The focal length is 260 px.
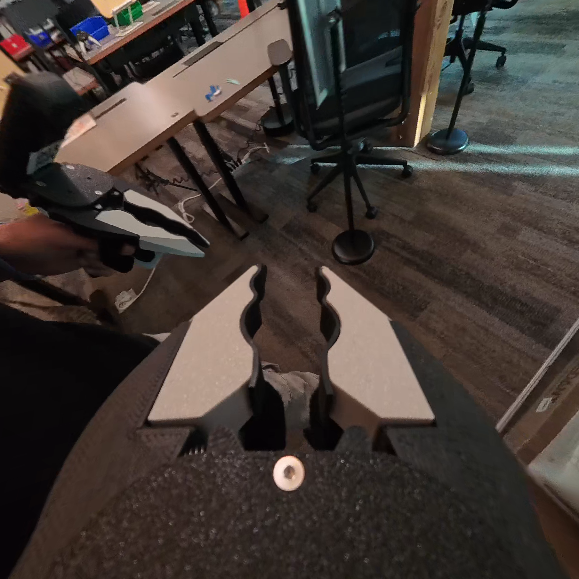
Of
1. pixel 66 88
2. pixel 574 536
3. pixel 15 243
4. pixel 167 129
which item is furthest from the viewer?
pixel 167 129

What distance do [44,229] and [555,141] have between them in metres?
2.323

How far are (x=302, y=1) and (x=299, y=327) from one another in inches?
44.97

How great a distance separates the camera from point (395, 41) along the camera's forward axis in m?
1.032

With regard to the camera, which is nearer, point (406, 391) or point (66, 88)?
point (406, 391)

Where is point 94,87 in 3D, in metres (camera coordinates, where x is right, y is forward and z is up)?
(-1.591, 2.194, 1.649)

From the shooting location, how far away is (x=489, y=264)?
1248 mm

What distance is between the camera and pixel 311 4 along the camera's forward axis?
66.6 cm

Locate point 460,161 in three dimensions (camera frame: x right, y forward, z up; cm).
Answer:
(107.2, 161.7, 79.4)

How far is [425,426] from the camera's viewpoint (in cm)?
6.0

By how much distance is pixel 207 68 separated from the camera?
1382mm

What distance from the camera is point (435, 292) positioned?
1.250 m

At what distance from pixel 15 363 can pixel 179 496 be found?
0.866ft

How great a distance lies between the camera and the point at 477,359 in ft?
3.478

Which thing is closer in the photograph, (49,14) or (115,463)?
(115,463)

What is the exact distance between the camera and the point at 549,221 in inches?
50.00

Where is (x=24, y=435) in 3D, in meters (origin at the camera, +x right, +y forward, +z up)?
(-0.194, 0.190, -0.108)

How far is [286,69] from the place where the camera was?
3.847 feet

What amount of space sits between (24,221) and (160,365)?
31.5 cm

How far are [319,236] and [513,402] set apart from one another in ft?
3.977

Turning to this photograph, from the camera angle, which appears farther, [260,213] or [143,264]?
[260,213]

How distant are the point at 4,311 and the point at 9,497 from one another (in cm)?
15.8

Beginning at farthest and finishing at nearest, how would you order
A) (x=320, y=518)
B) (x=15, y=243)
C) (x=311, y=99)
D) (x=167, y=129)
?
(x=311, y=99) → (x=167, y=129) → (x=15, y=243) → (x=320, y=518)
